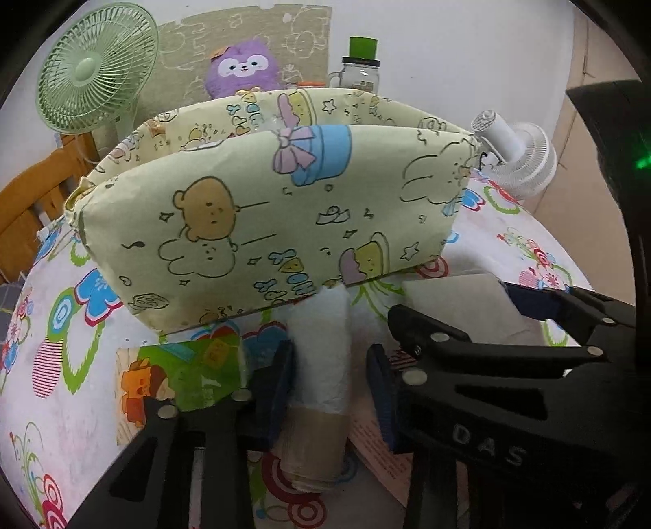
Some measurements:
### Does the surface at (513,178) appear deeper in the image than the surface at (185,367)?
yep

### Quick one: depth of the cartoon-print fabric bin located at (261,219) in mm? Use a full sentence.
In camera coordinates, the cartoon-print fabric bin located at (261,219) has a depth of 86 mm.

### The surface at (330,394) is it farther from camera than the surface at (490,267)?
nope

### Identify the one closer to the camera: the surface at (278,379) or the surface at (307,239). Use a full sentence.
Out of the surface at (278,379) and the surface at (307,239), closest to the camera is the surface at (278,379).

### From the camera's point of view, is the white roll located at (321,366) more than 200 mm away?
nope

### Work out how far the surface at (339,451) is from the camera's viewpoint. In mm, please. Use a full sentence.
The surface at (339,451) appears at a camera distance of 87 mm.

